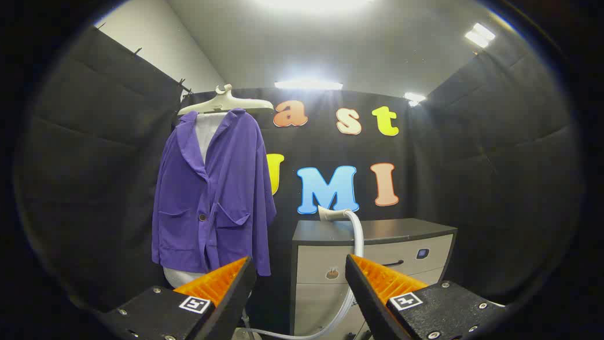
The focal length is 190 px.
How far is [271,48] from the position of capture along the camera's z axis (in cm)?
225.0

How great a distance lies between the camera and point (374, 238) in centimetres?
44.3

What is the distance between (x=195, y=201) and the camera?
470mm

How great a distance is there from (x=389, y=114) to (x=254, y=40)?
7.603 feet

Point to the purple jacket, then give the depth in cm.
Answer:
(214, 193), 46.3 cm

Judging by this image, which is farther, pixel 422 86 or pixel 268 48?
pixel 422 86

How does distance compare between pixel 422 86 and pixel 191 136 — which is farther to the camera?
pixel 422 86

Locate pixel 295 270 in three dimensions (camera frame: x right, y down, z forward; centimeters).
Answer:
(-1.6, 29.3, 41.9)

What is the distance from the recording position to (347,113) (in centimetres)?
121.5

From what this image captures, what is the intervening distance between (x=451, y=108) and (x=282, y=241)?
1.330m

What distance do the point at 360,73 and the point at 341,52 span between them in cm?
56.8

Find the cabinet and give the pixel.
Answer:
[373,231]

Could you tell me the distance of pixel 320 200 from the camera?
1.030m

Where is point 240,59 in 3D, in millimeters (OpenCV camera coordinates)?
(-992, -2088, 2500)

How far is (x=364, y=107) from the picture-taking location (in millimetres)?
1227

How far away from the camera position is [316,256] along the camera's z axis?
422 millimetres

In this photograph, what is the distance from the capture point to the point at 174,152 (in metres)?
0.501

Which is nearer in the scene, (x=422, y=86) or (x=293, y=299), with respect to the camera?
(x=293, y=299)

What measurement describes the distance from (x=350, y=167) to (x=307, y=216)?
0.407m
